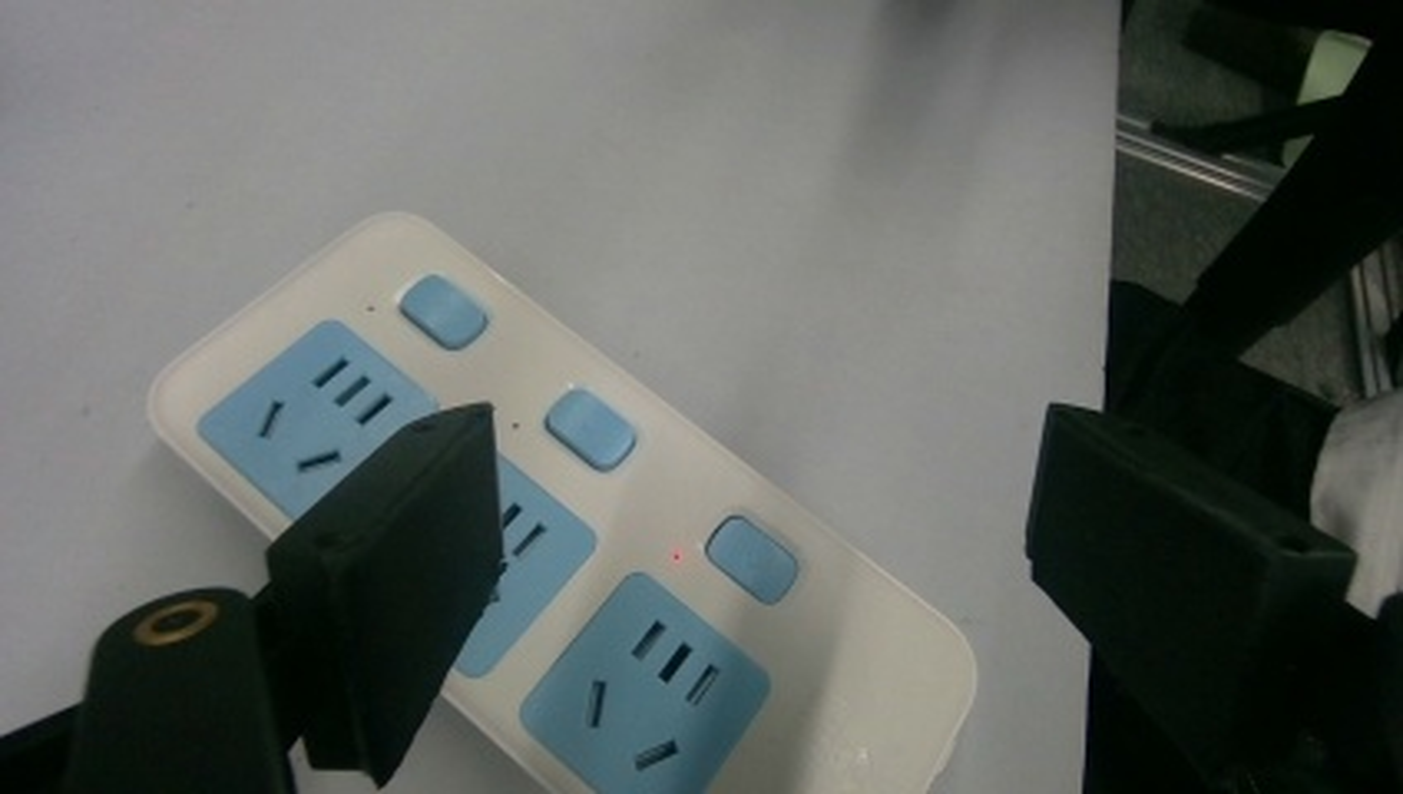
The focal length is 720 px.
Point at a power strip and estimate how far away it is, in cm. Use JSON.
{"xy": [703, 653], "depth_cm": 13.4}
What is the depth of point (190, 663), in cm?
5.9
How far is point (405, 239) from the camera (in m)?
0.163
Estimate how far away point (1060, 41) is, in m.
0.272
